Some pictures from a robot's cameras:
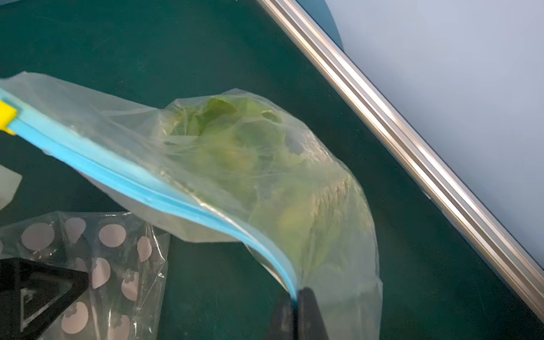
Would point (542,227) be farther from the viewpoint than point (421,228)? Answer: no
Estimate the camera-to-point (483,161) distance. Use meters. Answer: 0.36 m
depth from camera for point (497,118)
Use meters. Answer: 0.32 m
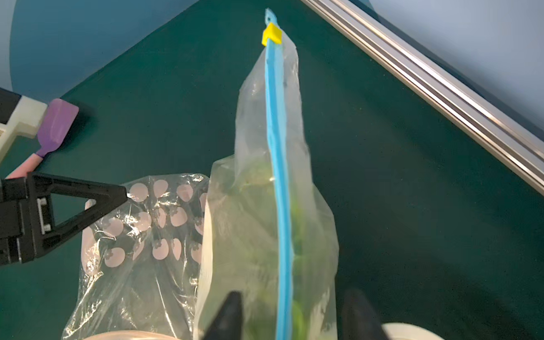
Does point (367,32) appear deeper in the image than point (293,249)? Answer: yes
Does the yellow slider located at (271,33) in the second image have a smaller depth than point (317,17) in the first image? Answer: yes
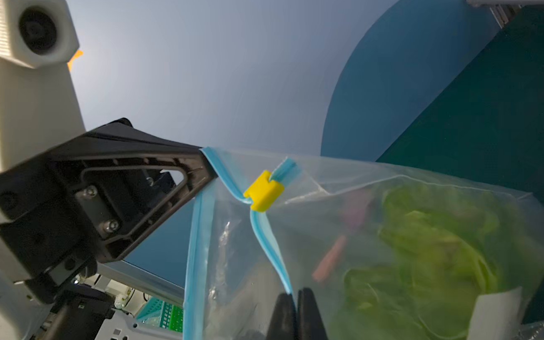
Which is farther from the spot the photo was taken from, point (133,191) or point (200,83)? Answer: point (200,83)
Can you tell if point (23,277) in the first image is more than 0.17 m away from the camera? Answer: yes
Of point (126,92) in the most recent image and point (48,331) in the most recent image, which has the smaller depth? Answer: point (48,331) in the most recent image
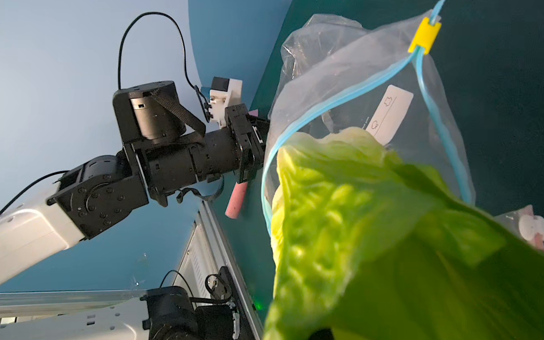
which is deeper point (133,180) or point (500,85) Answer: point (133,180)
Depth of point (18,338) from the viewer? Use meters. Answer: 0.33 m
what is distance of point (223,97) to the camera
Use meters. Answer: 0.39 m
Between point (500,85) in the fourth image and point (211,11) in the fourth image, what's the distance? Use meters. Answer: 0.51 m
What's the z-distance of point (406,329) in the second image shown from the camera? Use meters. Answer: 0.26 m
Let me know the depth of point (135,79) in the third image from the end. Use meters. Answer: 0.56 m
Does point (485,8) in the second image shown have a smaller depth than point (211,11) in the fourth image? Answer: yes
